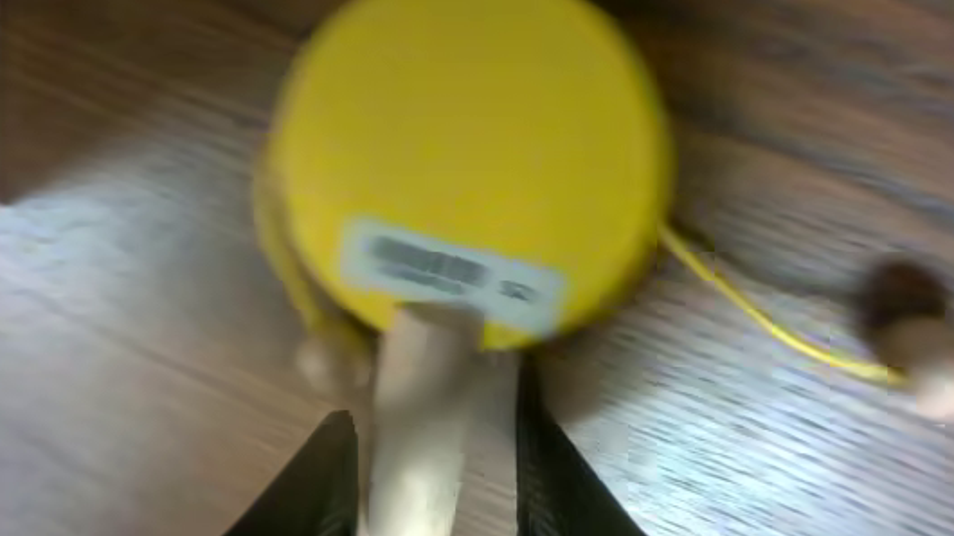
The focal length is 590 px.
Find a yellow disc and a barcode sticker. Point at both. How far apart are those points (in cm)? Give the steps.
Yellow disc: at (468, 159), depth ≈ 7.1 cm
Barcode sticker: at (400, 263), depth ≈ 7.7 cm
Difference in the image plane ≈ 1.6 cm
Depth difference = 7.7 − 7.1 = 0.6 cm
Distance = √(difference in the image plane² + depth difference²) = √(1.6² + 0.6²) = 1.7 cm
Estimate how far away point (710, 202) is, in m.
0.080
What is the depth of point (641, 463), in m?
0.095
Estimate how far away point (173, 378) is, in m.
0.117
